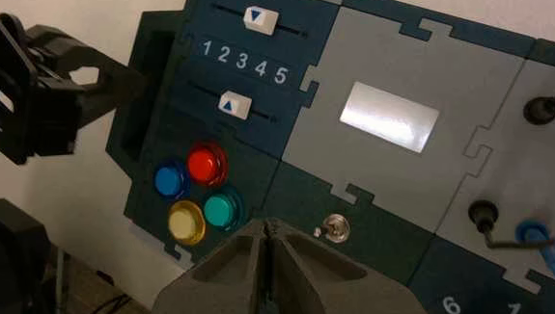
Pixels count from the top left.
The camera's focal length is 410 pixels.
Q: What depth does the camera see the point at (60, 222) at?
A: The point at (60, 222) sits about 48.2 cm away.
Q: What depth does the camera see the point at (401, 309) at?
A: The point at (401, 309) sits about 7.7 cm away.
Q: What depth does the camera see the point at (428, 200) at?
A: The point at (428, 200) sits about 23.7 cm away.
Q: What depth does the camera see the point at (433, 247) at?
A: The point at (433, 247) sits about 23.7 cm away.
